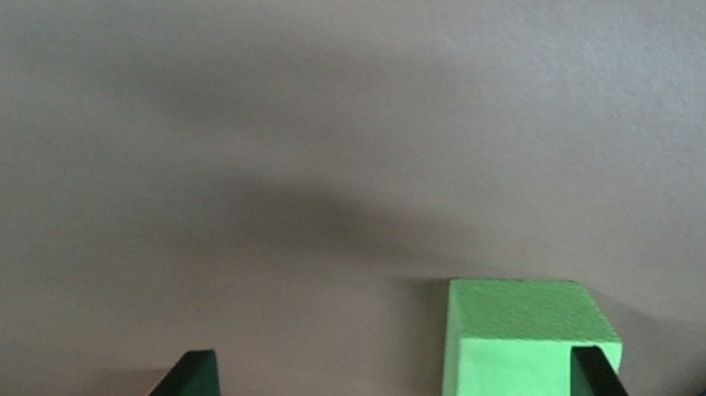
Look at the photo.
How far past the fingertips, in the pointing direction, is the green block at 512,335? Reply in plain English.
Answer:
Only counting the approach direction, the green block at 512,335 is forward of the fingertip plane by 0.057 meters.
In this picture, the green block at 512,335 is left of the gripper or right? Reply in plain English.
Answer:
Horizontally, the green block at 512,335 is offset from the gripper to the right.
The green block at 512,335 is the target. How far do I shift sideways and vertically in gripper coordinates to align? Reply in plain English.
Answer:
Aligning the claw with the green block at 512,335 in the gripper frame takes 0.040 meters to the right and 0.021 meters down.
